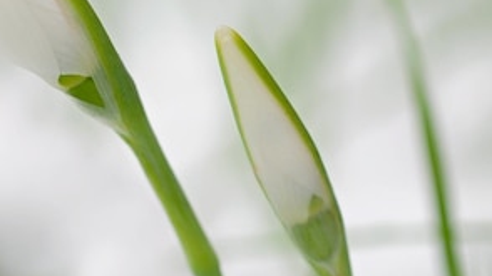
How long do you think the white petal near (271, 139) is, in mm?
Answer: 20 millimetres
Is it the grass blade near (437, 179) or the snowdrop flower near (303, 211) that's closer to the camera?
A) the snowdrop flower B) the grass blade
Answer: A
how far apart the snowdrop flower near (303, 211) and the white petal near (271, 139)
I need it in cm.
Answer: 0.9 centimetres
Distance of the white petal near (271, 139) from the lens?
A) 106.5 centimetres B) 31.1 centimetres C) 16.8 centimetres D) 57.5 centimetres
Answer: C
